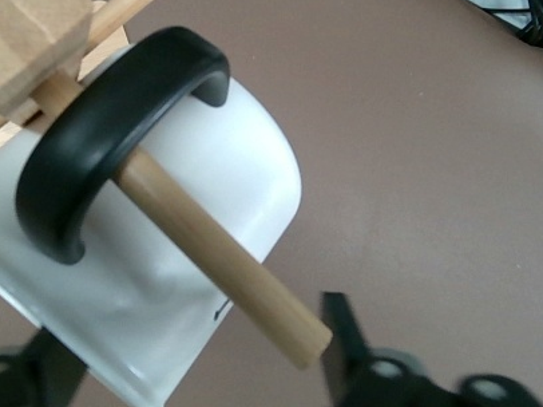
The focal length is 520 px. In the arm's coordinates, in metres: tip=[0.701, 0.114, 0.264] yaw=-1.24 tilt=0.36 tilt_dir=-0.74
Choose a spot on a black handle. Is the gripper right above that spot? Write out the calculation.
Black handle: pixel (107, 143)
Where the gripper would land: (205, 330)
Error right in the image ≈ -0.035 m
Error up in the image ≈ 0.055 m
Image right, in the arm's axes = (cos(yaw), sin(yaw)) = (cos(-1.24), sin(-1.24)) = (0.325, -0.946)
Image up, in the arm's axes = (-sin(yaw), cos(yaw)) = (0.946, 0.325)
Move = error right × image right + error up × image up = -0.035 × (0.325, -0.946) + 0.055 × (0.946, 0.325) = (0.041, 0.051) m
Goal = tip + move = (0.701, 0.114) + (0.041, 0.051) = (0.742, 0.165) m
Length of the move = √(0.041² + 0.051²) = 0.065 m
Lined up (within 0.02 m)? 0.065 ≥ 0.02, so no
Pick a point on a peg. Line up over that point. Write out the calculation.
Peg: pixel (209, 256)
Where the gripper would land: (205, 330)
Error right in the image ≈ -0.015 m
Error up in the image ≈ 0.033 m
Image right, in the arm's axes = (cos(yaw), sin(yaw)) = (cos(-1.24), sin(-1.24)) = (0.325, -0.946)
Image up, in the arm's axes = (-sin(yaw), cos(yaw)) = (0.946, 0.325)
Move = error right × image right + error up × image up = -0.015 × (0.325, -0.946) + 0.033 × (0.946, 0.325) = (0.026, 0.025) m
Goal = tip + move = (0.701, 0.114) + (0.026, 0.025) = (0.727, 0.139) m
Length of the move = √(0.026² + 0.025²) = 0.036 m
Lined up to begin with (within 0.02 m)? 0.036 ≥ 0.02, so no
